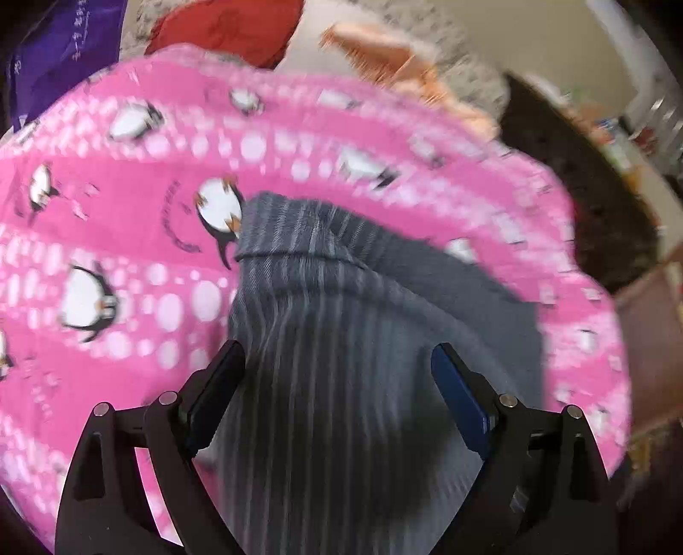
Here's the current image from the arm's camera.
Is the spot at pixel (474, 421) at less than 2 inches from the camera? No
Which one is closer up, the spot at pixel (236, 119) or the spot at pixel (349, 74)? The spot at pixel (236, 119)
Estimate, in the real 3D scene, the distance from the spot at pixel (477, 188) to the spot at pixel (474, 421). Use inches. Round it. 10 inches
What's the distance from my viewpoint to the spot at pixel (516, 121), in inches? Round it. 31 inches
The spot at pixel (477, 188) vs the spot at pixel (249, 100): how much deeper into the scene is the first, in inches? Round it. 2 inches
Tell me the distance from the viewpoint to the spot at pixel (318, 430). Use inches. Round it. 4 inches
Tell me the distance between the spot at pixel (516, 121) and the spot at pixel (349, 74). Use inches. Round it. 32 inches
